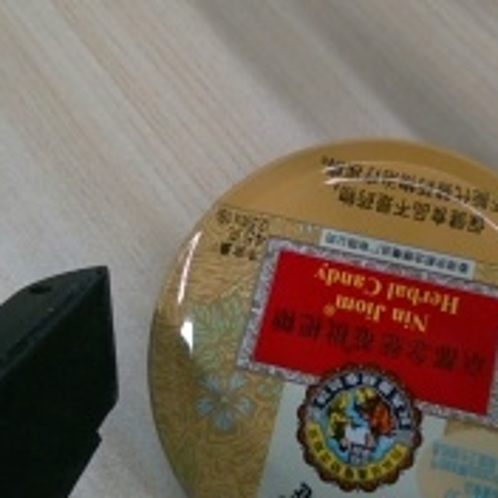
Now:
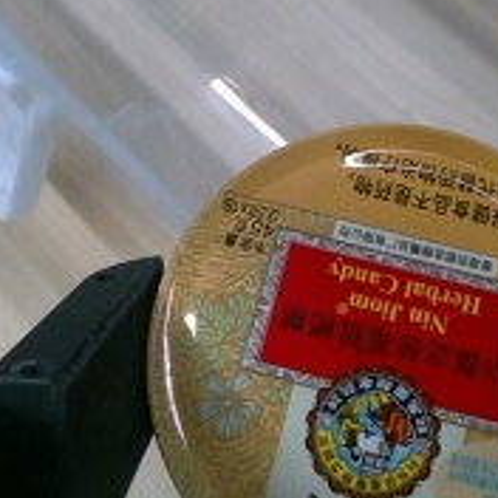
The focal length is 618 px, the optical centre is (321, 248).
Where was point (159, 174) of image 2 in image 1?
out of view
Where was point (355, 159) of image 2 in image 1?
moved
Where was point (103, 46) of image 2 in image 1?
out of view
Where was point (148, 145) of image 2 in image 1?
out of view
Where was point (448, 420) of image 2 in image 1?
moved
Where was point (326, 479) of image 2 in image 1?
moved
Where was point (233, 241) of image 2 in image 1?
moved
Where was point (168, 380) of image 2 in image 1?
moved
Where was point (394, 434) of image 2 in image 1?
moved
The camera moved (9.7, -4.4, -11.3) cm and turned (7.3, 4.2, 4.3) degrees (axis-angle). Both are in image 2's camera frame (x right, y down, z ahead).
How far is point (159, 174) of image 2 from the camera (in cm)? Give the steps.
Same point in image 1: out of view, so can't triangulate
Estimated depth ≈ 26.9 cm
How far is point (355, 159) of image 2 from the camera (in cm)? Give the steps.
Same point in image 1: it moved, so can't triangulate
Estimated depth ≈ 8.0 cm
